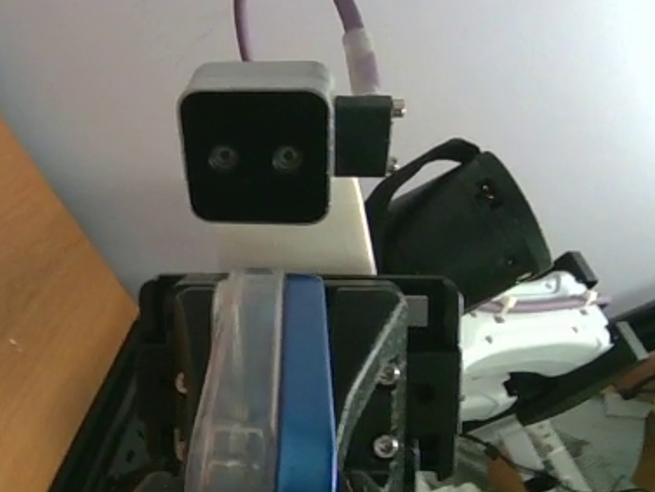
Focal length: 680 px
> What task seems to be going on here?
Gripping or holding an object
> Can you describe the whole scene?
A black gripper fills the lower middle of the view, with a clear plastic and blue item at its centre. Above it is a square, black-faced device with two round lenses, set against a pale wall. A wooden surface is on the left, and black and white equipment sits on the right.
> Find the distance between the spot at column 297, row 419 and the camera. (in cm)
9.3 centimeters
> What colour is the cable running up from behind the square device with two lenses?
The cable is purple.
